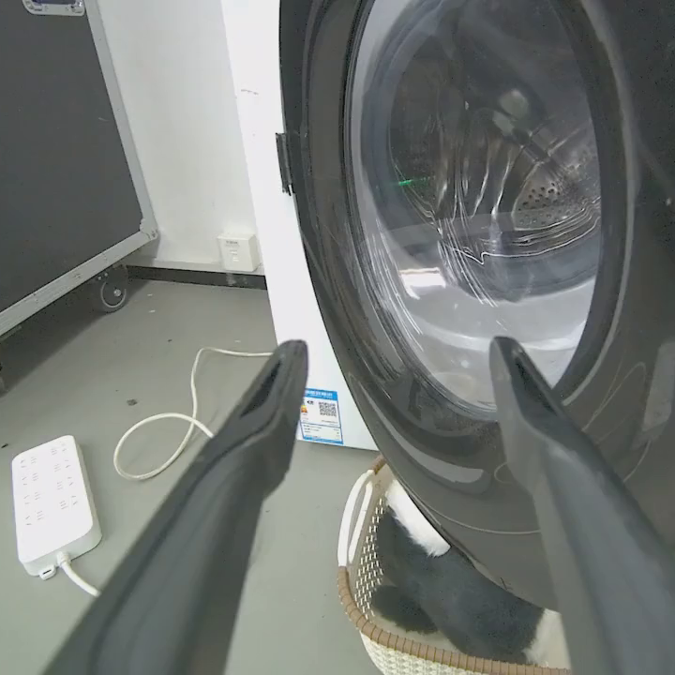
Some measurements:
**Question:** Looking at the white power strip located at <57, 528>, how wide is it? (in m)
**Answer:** 0.106 metres

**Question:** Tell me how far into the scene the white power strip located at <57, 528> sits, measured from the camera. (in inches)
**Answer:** 24.3 inches

